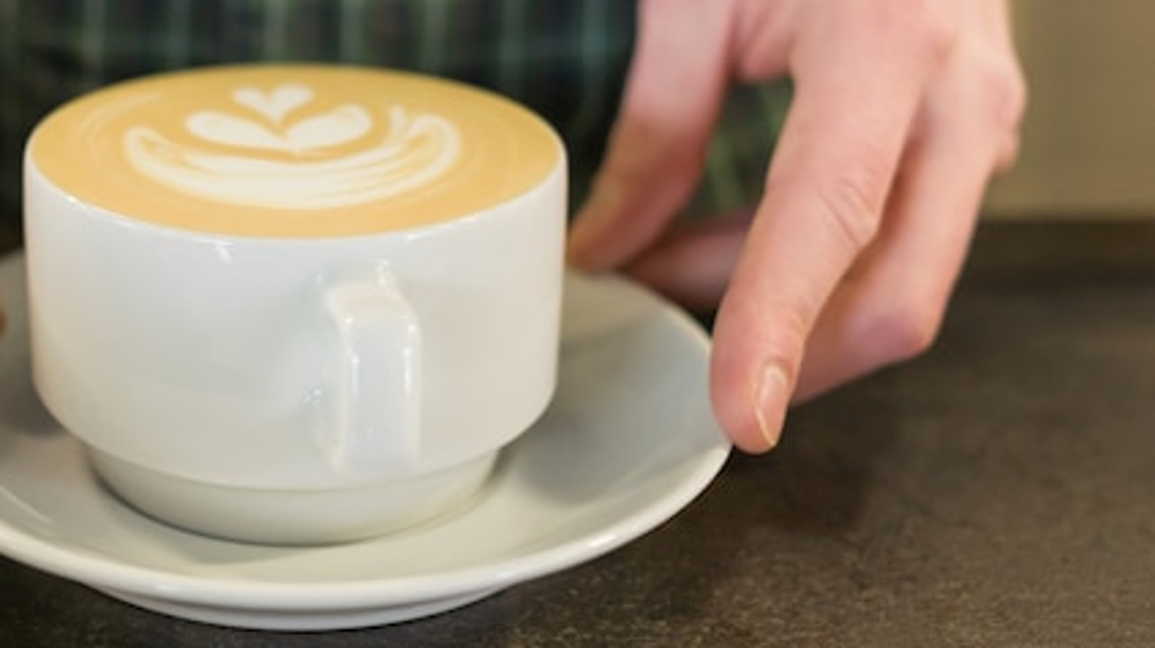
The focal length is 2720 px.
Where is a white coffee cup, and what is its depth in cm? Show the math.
Location: (292, 289)
Endpoints: (31, 284), (559, 295)
Apparent size = √((559 - 31)² + (295 - 284)²) = 528 px
Actual size ≈ 9.1 cm
Depth = focal length · actual size / apparent size = 2720 · 9.1 / 528 = 46.9 cm
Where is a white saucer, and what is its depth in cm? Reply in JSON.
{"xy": [404, 575], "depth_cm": 45.8}
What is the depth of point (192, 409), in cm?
46.2
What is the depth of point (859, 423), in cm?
54.6
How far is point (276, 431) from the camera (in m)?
0.460
